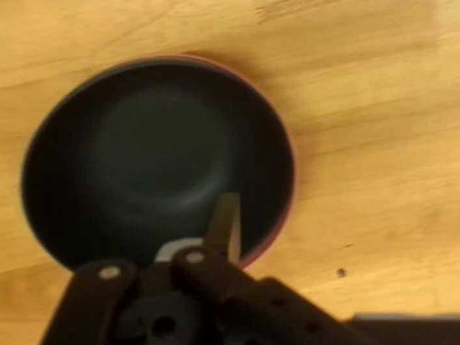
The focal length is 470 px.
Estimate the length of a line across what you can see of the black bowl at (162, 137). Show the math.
True size ≈ 19.4 cm
Edge pixels: (24, 166), (293, 157)
Size in the image = sqrt((293 - 24)^2 + (166 - 157)^2) = 269 px
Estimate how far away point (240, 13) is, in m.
0.358
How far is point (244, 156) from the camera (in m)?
0.376
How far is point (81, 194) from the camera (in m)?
0.374
